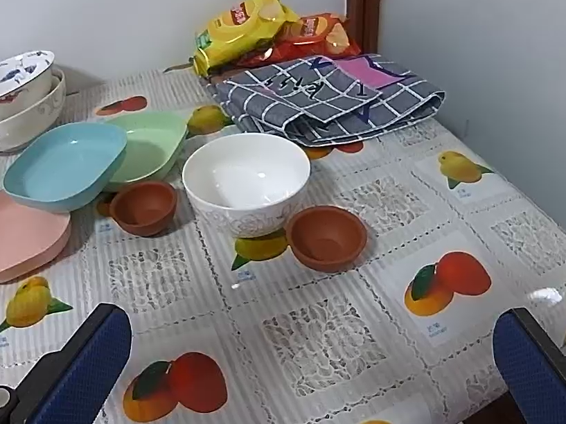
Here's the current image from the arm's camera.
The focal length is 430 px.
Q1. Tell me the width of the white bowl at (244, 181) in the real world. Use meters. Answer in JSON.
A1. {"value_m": 0.117}

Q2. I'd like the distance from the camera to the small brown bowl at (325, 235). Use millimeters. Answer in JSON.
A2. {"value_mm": 400}

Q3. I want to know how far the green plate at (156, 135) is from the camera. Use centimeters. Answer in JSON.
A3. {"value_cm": 54.0}

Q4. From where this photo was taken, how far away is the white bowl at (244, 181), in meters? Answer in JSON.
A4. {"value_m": 0.447}

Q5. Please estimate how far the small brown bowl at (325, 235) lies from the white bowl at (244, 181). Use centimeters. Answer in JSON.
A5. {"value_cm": 10.9}

